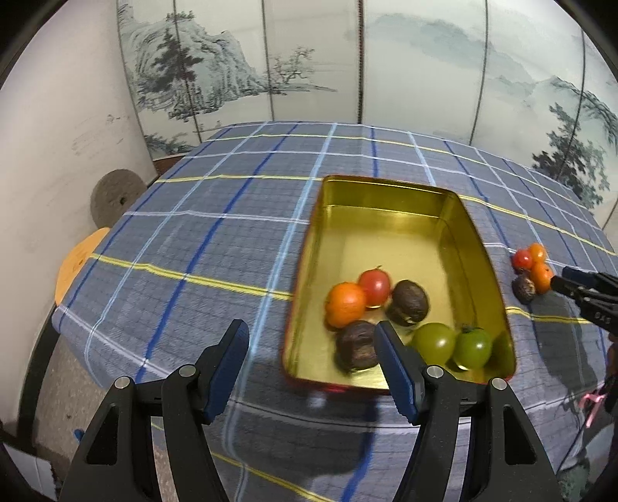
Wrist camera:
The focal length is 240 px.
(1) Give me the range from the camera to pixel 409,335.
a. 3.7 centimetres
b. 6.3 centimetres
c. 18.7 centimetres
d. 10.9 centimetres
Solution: c
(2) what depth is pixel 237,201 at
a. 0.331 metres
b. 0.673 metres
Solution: a
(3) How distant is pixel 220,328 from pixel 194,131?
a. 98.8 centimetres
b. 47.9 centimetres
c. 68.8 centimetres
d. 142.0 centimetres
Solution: d
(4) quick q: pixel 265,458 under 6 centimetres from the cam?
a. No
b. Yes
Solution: a
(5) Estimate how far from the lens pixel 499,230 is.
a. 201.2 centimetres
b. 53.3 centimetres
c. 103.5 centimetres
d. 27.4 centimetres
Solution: d
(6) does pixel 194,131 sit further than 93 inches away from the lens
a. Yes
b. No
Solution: b
